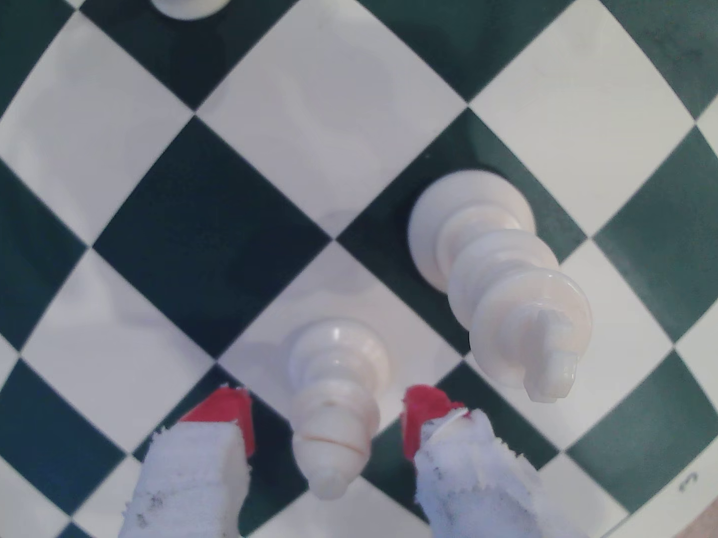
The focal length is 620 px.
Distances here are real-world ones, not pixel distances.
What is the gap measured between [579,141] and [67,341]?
12.1 centimetres

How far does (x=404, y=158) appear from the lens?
0.117m

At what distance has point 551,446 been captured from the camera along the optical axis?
13.5 cm

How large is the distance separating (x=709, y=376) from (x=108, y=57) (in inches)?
6.26

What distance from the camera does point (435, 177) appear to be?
0.117m

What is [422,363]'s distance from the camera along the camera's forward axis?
0.129 metres

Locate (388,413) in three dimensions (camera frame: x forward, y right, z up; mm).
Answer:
(132, 6, -32)

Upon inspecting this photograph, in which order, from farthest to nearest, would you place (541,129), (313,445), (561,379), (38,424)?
(38,424)
(541,129)
(313,445)
(561,379)

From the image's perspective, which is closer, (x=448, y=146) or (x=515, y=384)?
(x=515, y=384)

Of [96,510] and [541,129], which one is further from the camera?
[96,510]

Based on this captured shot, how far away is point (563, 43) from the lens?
109mm

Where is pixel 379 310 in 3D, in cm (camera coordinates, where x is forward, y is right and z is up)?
(12.6, 0.4, -0.8)

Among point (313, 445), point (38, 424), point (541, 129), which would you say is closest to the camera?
point (313, 445)

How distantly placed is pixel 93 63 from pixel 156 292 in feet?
0.169

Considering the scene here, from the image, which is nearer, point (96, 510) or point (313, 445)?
point (313, 445)

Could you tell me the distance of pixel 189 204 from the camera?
11.9 centimetres

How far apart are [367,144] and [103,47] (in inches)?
2.31

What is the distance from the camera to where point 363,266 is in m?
0.123

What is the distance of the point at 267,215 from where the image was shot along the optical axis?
120mm

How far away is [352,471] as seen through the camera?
3.66 inches

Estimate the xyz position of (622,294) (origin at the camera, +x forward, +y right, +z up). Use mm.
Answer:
(124, 58, -5)

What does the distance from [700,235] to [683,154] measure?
19 mm
